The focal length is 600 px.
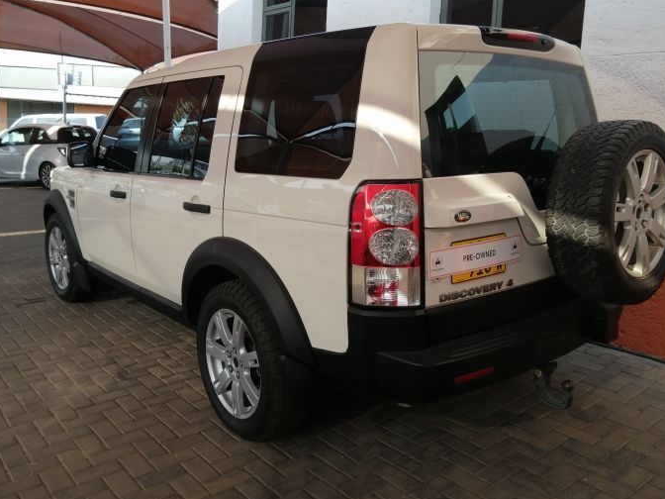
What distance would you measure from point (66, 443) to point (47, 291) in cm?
297

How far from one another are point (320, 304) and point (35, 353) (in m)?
2.60

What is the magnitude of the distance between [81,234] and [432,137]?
3.28m

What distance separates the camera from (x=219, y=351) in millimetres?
3076

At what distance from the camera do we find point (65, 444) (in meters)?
2.96

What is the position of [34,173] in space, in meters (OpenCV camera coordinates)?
(-7.22, -1.84, 14.54)

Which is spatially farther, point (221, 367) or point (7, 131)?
point (7, 131)

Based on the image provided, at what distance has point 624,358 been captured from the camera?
13.4 feet

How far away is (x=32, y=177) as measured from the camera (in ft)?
47.9

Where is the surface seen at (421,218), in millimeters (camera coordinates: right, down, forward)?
(331, -117, 2218)

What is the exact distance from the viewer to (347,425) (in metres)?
3.17

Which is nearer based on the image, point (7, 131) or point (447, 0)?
point (447, 0)

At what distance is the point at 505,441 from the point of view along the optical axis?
3011 mm

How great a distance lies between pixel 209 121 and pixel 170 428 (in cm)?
161

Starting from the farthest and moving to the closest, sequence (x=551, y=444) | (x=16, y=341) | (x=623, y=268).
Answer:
(x=16, y=341) > (x=551, y=444) > (x=623, y=268)

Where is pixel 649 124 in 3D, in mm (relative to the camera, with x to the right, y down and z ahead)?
(1411, -557, 2612)

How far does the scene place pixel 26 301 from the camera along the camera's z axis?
206 inches

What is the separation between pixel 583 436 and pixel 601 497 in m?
0.53

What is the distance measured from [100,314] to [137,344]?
2.68 ft

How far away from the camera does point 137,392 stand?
353cm

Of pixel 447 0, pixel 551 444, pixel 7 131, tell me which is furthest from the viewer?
pixel 7 131

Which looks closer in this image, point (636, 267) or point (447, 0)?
point (636, 267)

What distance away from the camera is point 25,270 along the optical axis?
633 centimetres
